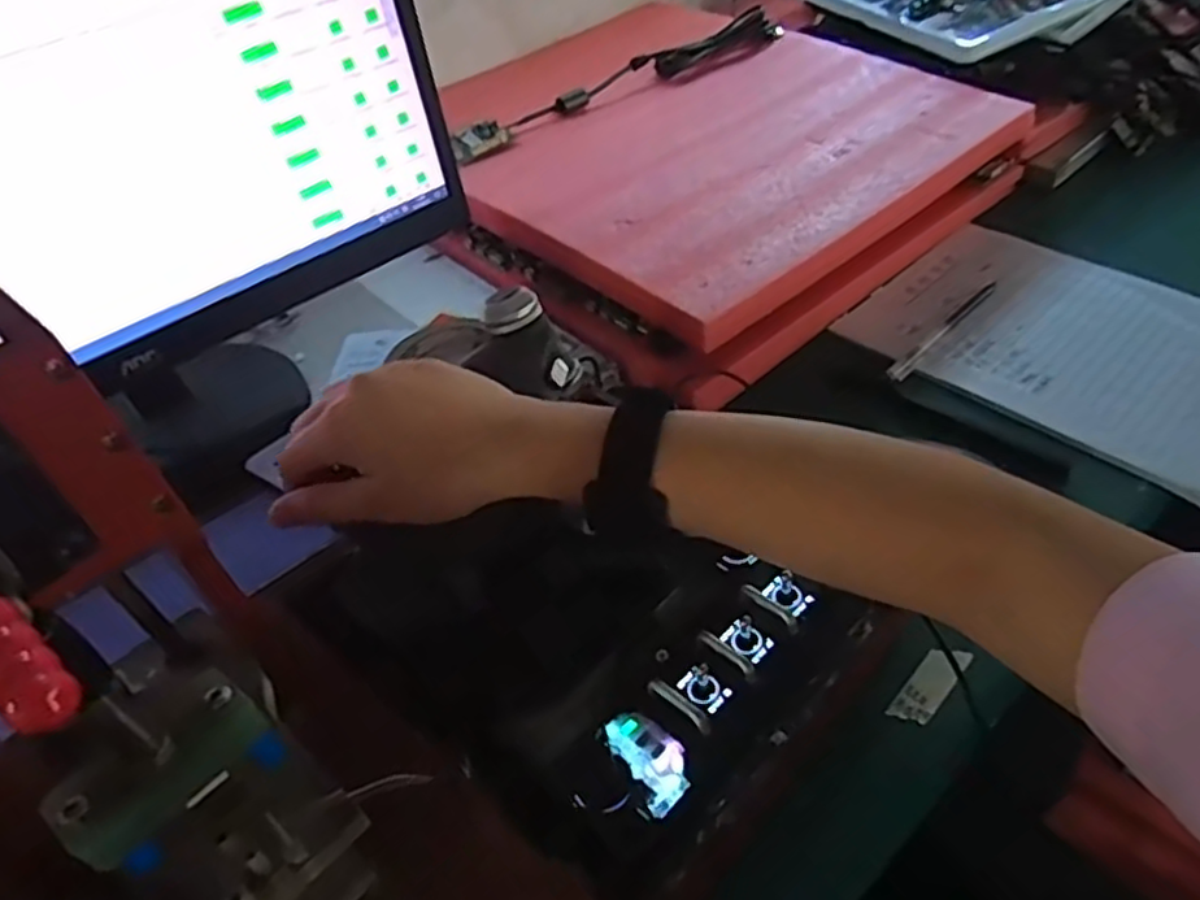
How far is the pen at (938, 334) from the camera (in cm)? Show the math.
Edge pixels: (890, 380), (992, 280)
Real size across the view ≈ 11.2 cm
Size in the image = √((992 - 890)² + (380 - 280)²) = 143 px
Focal length ≈ 820 px
Distance = focal length × real size / size in the image = 820 × 11.2 / 143 = 64.2 cm
